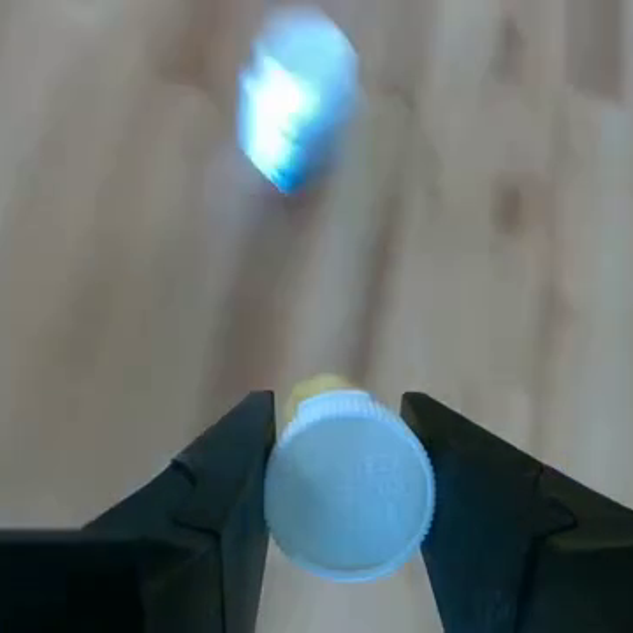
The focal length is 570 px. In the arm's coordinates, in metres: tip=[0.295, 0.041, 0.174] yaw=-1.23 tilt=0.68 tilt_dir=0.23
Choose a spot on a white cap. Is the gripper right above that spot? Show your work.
White cap: at (349, 487)
Going straight down, the gripper lands at: (348, 421)
Error right in the picture ≈ -0.005 m
Error up in the picture ≈ -0.013 m
Picture right, in the arm's axes = (cos(yaw), sin(yaw)) = (cos(-1.23), sin(-1.23)) = (0.334, -0.942)
Picture up, in the arm's axes = (-sin(yaw), cos(yaw)) = (0.942, 0.334)
Move = error right * picture right + error up * picture up = -0.005 * (0.334, -0.942) + (-0.013) * (0.942, 0.334) = (-0.014, 0.000) m
Target = tip + move = (0.295, 0.041) + (-0.014, 0.000) = (0.281, 0.041) m
Distance to move = sqrt((-0.014)^2 + 0.000^2) = 0.014 m
Lined up (within 0.02 m)? 0.014 < 0.02, so yes
